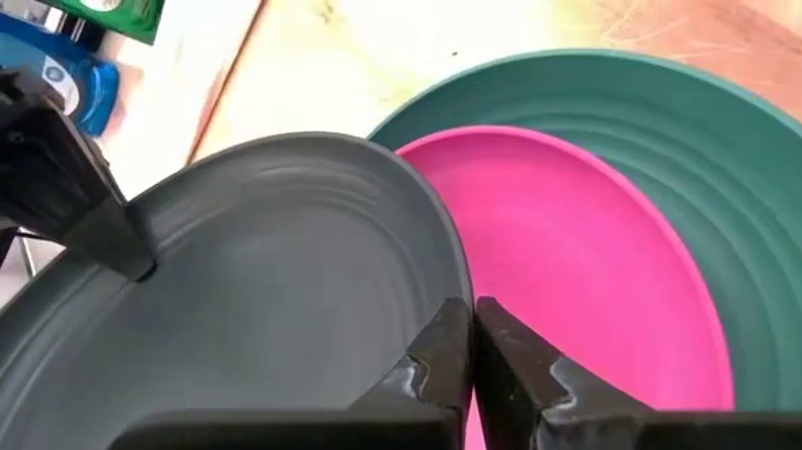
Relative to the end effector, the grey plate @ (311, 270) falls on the left.
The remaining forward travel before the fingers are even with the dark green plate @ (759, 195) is 49 millimetres.
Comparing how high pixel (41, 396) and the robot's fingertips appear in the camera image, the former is lower.
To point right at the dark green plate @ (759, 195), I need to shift 101 millimetres right and 20 millimetres up.
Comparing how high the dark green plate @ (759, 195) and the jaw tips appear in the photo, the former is higher.
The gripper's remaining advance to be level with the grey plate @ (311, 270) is 52 millimetres.
